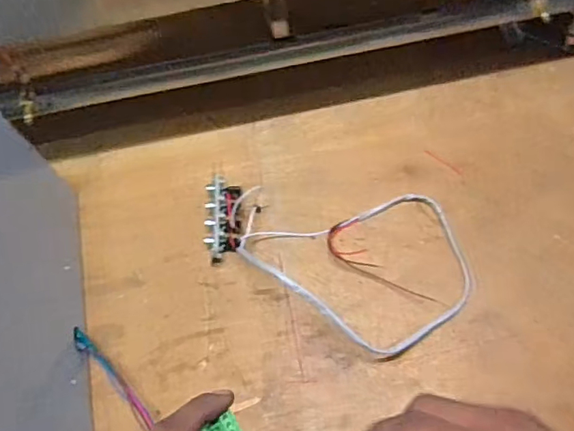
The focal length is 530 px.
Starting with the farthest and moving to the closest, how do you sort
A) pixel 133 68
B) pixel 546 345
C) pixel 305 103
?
pixel 305 103 > pixel 133 68 > pixel 546 345

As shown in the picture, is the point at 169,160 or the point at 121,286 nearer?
the point at 121,286

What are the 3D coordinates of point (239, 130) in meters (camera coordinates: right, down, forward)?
(-0.063, -0.115, 0.758)

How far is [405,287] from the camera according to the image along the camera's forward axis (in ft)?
2.044

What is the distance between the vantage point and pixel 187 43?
73.4cm

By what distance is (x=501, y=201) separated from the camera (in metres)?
0.669

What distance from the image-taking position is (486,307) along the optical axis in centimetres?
60.1

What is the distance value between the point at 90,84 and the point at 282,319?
380 millimetres

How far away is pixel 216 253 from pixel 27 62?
0.308 m

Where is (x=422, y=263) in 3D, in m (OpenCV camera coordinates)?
(0.167, 0.061, 0.637)

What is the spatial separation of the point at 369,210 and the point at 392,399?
9.44 inches

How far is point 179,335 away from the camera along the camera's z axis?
0.637 metres

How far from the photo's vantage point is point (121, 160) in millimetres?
750

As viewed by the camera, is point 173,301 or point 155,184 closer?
point 173,301

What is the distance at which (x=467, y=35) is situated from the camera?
0.798m

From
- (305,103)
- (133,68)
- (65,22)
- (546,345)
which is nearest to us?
(546,345)

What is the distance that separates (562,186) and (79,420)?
0.649 metres

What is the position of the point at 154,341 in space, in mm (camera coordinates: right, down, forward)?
(-155, 152, 635)

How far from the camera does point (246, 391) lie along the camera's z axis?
0.598 meters

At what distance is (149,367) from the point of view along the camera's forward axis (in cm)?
62.0

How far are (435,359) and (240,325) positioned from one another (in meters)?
0.232

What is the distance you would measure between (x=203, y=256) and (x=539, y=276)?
1.356 ft

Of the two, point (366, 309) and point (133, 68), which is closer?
point (366, 309)
